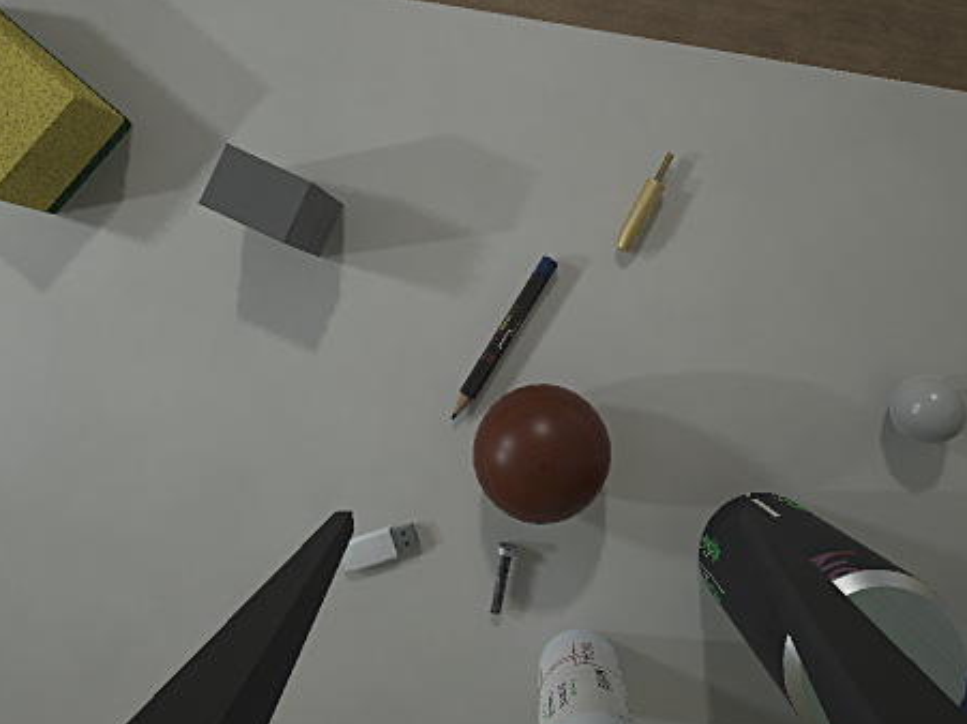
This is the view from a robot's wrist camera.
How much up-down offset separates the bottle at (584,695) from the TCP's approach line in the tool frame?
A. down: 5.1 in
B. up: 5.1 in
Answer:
A.
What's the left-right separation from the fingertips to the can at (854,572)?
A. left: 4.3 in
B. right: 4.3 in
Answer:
B.
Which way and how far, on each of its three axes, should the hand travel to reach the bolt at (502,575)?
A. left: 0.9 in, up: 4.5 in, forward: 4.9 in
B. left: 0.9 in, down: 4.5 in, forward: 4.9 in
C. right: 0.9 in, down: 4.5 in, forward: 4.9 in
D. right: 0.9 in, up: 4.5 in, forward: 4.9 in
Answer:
B.
